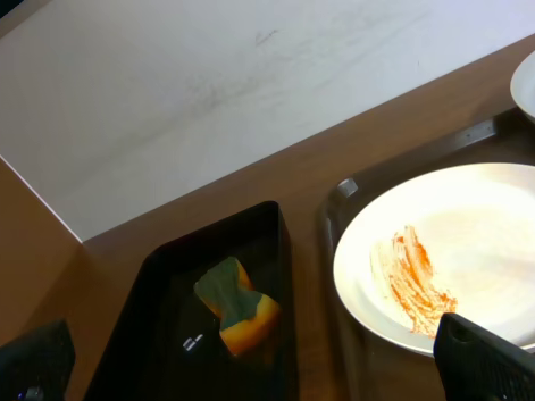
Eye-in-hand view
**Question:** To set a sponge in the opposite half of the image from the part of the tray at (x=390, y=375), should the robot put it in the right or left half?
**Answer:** Left.

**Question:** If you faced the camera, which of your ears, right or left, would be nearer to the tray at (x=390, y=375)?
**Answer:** Left.

